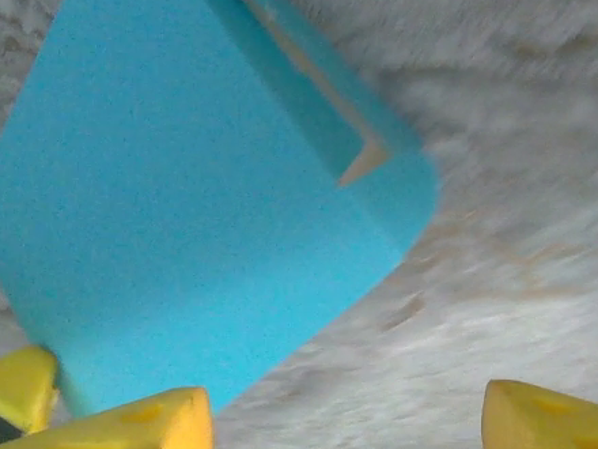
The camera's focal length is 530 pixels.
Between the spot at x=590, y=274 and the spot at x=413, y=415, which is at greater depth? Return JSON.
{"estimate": "spot at x=413, y=415"}
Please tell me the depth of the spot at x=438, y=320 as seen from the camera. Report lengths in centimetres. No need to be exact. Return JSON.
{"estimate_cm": 22}
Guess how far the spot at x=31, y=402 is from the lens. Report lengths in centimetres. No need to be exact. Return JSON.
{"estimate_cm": 23}
